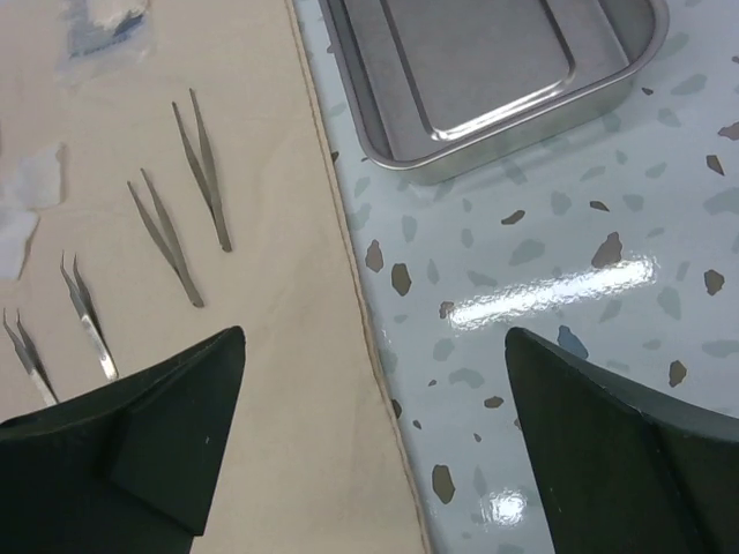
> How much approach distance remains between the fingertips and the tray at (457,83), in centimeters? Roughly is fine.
20 cm.
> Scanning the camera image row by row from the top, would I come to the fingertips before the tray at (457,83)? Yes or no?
No.
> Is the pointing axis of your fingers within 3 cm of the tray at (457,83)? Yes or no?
No.
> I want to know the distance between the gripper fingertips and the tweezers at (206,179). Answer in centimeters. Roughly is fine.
25 cm.
